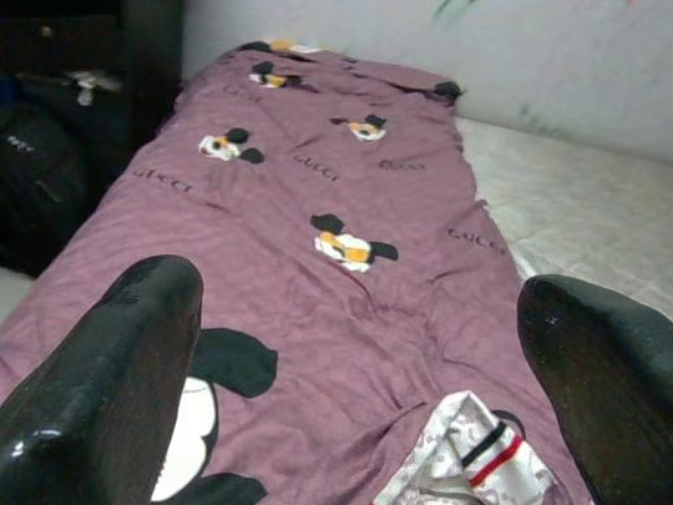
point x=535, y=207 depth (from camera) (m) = 1.020
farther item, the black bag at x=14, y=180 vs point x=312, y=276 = black bag at x=14, y=180
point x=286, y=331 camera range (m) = 0.561
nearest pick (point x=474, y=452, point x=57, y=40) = point x=474, y=452
